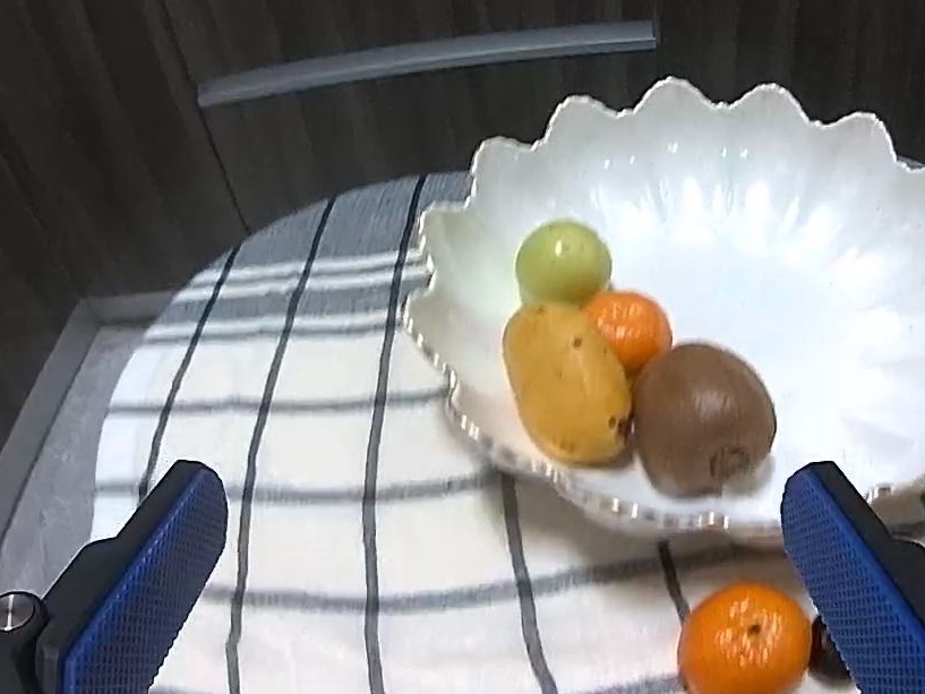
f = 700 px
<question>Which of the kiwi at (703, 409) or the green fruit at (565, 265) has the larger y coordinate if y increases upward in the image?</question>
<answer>the green fruit</answer>
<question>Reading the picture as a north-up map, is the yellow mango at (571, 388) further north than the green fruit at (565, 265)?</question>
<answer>no</answer>
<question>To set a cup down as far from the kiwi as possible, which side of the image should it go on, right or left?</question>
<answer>left</answer>
